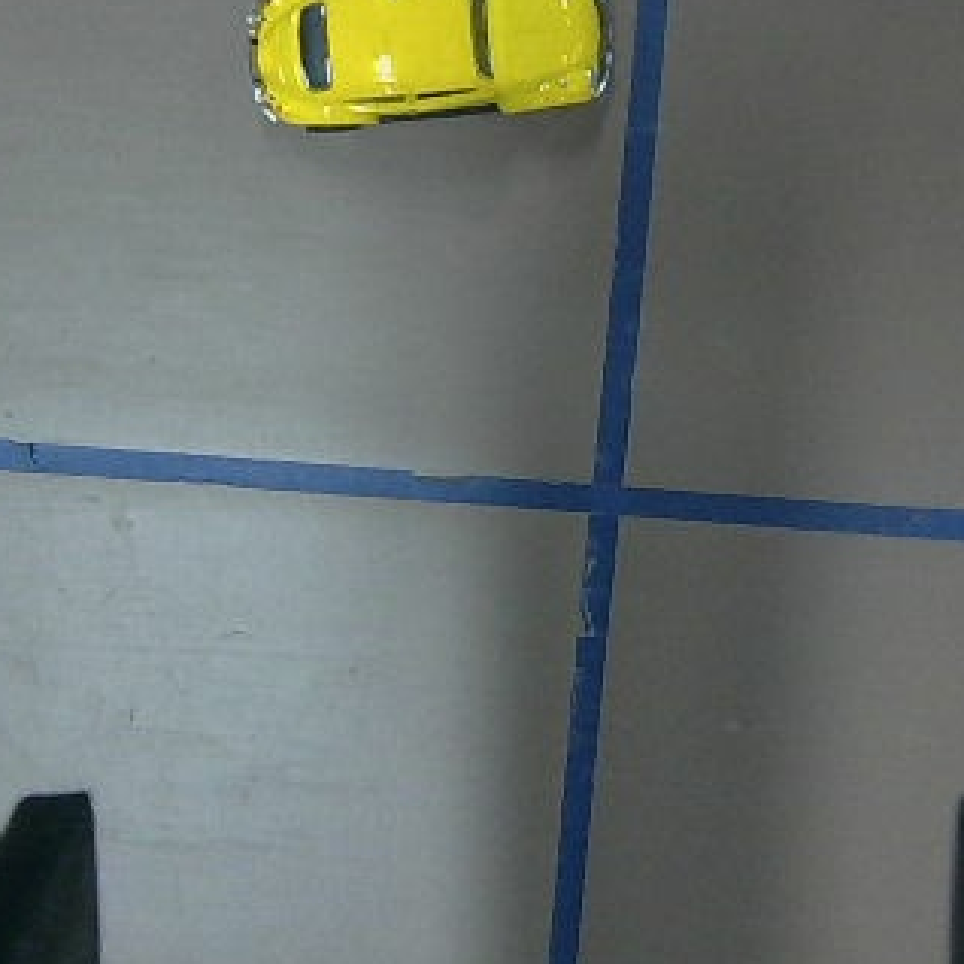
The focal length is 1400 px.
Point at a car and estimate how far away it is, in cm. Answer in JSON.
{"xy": [428, 46], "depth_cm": 42.3}
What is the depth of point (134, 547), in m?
0.477
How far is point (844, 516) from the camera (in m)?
0.471
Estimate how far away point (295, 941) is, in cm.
49.4
